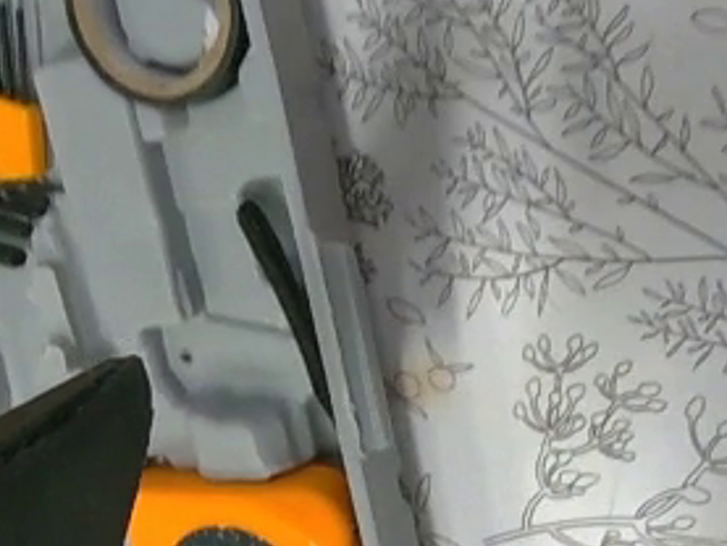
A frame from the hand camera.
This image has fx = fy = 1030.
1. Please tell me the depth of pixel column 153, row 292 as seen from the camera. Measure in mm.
I'd estimate 235 mm.
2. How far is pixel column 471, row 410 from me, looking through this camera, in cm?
Looks like 22.7 cm.
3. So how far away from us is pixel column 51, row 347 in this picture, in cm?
25.4 cm.
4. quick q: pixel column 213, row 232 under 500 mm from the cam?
Yes.
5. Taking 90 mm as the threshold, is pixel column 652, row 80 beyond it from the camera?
Yes.
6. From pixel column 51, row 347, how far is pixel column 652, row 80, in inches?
Estimated: 6.1 in.
